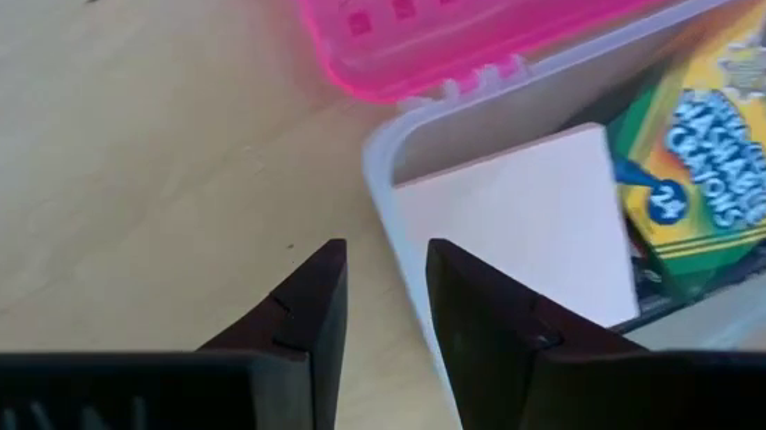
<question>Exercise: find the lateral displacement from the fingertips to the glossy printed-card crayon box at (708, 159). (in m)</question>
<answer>From here, 0.115 m right.</answer>
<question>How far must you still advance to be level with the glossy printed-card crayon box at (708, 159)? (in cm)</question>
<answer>5.0 cm forward.</answer>
